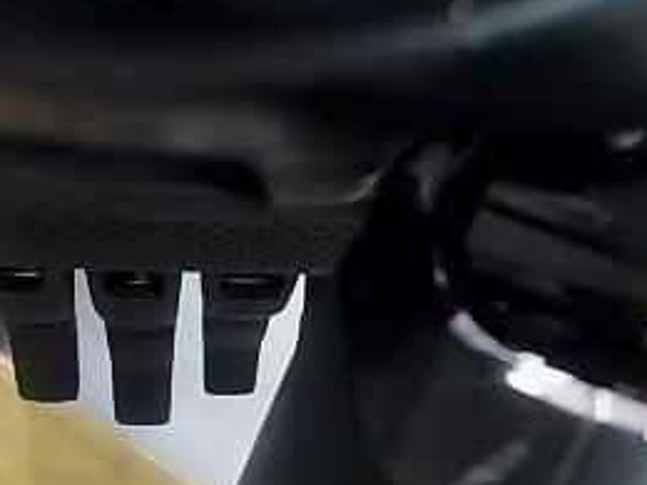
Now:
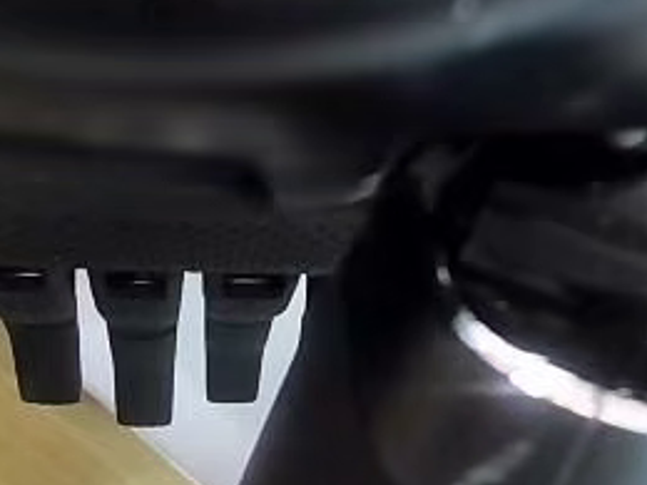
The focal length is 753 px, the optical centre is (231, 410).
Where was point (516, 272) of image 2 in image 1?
on the gripper
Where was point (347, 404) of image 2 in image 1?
on the gripper
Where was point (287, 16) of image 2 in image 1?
on the gripper
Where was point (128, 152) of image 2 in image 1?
on the gripper
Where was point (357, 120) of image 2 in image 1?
on the gripper
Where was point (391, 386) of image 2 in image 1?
on the gripper
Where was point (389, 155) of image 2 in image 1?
on the gripper
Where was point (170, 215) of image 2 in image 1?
on the gripper
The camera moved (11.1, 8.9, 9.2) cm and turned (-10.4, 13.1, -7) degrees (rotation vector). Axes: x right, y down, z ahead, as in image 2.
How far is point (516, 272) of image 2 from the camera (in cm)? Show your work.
Match in image 1: it moves with the camera, so can't triangulate
Depth by eye ≈ 5.9 cm
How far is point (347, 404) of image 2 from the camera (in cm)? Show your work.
Match in image 1: it moves with the camera, so can't triangulate
Depth by eye ≈ 6.4 cm
